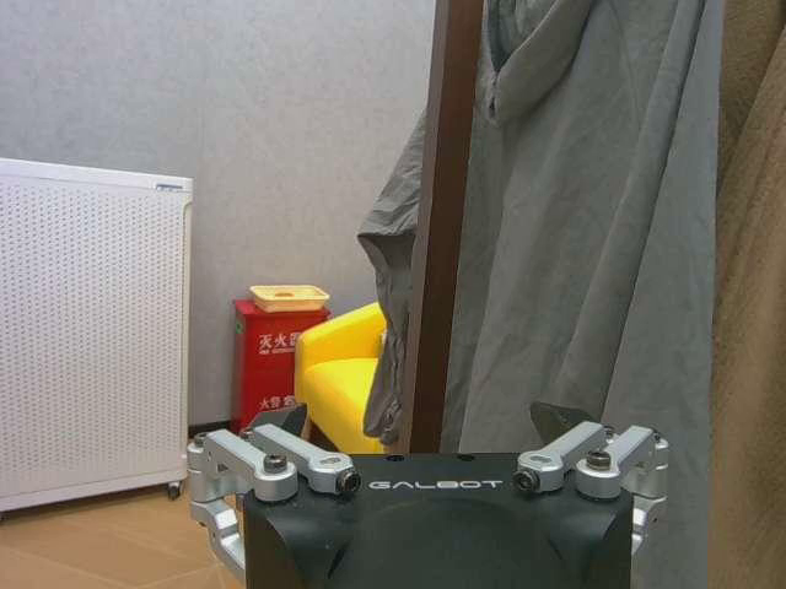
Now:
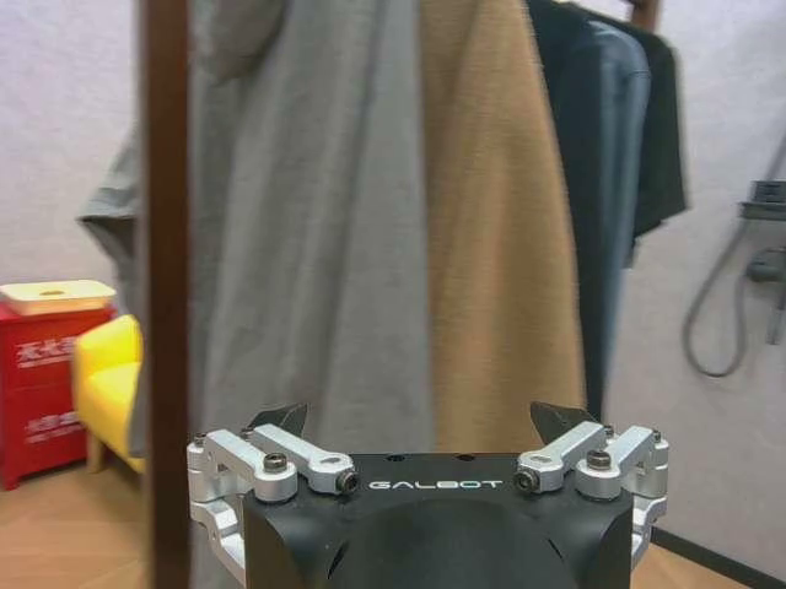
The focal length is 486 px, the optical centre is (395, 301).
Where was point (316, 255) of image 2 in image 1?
[595, 277]
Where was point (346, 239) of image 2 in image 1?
[628, 263]
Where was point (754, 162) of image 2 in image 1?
out of view
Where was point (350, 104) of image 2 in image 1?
[639, 143]
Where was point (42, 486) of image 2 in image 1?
hidden
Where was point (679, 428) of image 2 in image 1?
out of view
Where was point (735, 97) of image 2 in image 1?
out of view
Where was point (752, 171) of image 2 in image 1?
out of view
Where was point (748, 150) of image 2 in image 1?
out of view
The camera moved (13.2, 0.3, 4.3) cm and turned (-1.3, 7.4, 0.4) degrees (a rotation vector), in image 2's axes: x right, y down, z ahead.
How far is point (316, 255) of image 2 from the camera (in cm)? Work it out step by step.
In image 1: (595, 277)
Lens distortion: small
Without the rotation = (595, 277) rotated by (1.3, -7.4, -0.4) degrees = (525, 266)
Shift in x = 525 - 316 = 209 px
Pixels from centre = 525 - 395 = 130 px
Depth = (focal length * move right - pixels from centre * move ahead) / shift = (486 * 13.2 - 130 * 4.3) / 209 = (6415.2 - 559) / 209 = 5856.2 / 209 = 28.0 cm
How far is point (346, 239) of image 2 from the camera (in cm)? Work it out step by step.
In image 1: (628, 263)
Lens distortion: small
Without the rotation = (628, 263) rotated by (1.3, -7.4, -0.4) degrees = (555, 253)
Shift in x = 555 - 346 = 209 px
Pixels from centre = 555 - 395 = 160 px
Depth = (focal length * move right - pixels from centre * move ahead) / shift = (486 * 13.2 - 160 * 4.3) / 209 = (6415.2 - 688) / 209 = 5727.2 / 209 = 27.4 cm
